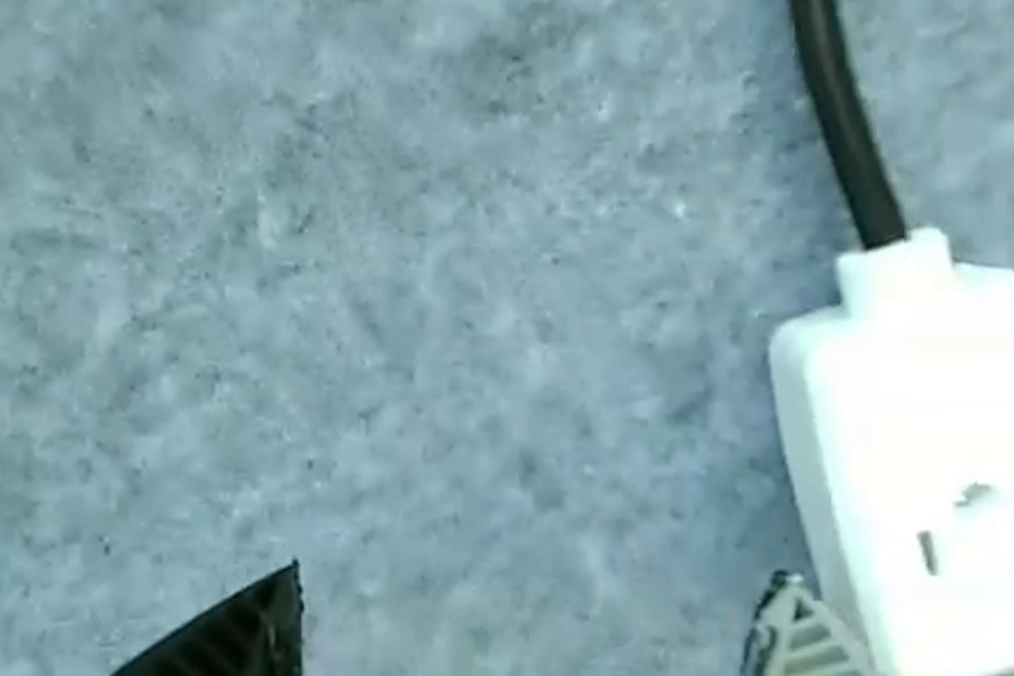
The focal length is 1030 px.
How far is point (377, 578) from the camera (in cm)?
14.9
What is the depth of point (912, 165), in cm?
12.2
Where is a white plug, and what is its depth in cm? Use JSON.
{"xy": [932, 407], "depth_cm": 11.9}
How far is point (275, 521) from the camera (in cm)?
14.5
